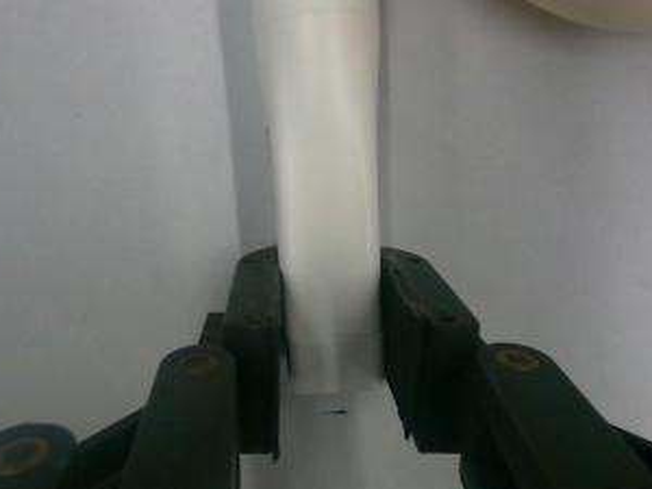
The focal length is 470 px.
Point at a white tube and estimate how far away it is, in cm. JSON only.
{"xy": [316, 35], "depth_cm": 7.9}
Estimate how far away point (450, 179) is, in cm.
10.6
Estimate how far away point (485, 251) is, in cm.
10.8
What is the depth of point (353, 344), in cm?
8.8
